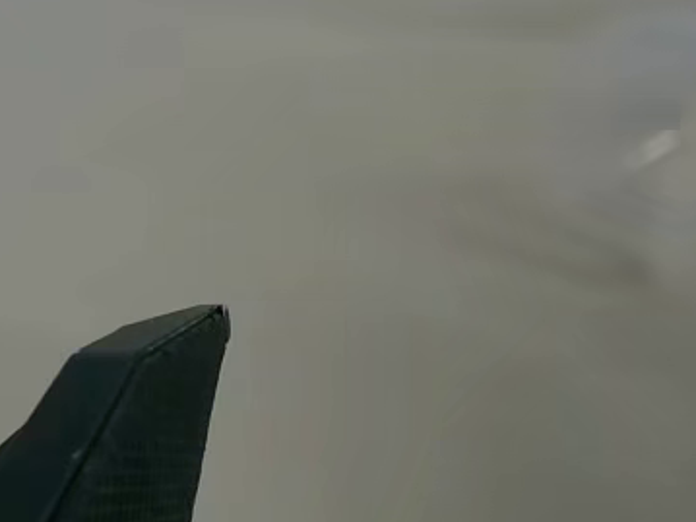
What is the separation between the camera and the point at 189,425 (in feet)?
0.288

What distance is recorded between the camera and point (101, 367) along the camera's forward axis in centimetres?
7.4

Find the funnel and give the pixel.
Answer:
[673, 132]

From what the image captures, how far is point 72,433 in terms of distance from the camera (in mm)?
66

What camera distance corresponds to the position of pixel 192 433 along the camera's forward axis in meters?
0.090

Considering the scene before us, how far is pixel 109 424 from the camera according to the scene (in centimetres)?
6.8
